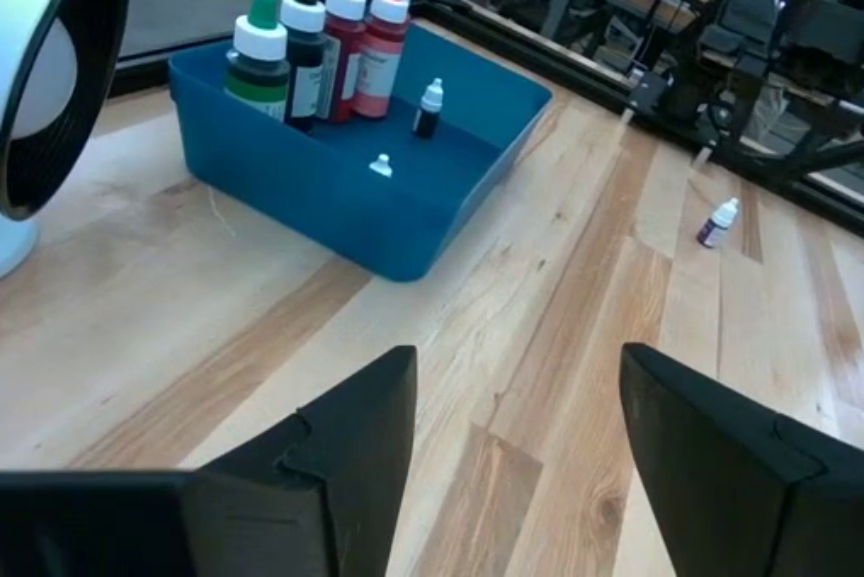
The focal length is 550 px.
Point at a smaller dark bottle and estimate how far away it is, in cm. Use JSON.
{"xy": [426, 123], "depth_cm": 47.3}
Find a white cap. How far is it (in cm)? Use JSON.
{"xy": [259, 43], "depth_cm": 29.9}
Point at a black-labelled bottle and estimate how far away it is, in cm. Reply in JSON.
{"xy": [255, 82], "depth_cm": 31.1}
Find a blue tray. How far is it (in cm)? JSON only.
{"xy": [385, 220], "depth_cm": 30.1}
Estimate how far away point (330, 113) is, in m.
0.44
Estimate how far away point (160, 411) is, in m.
0.23
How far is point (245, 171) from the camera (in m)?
0.32
